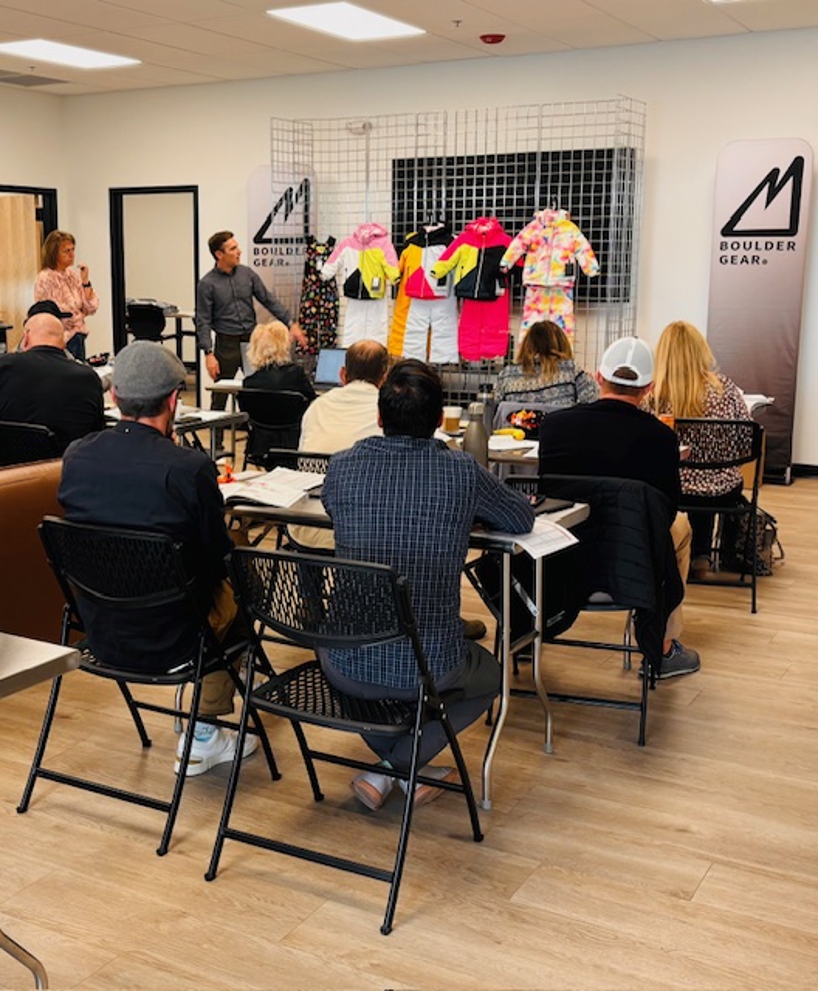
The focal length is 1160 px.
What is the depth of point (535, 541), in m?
3.01
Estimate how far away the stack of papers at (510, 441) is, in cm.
477.7
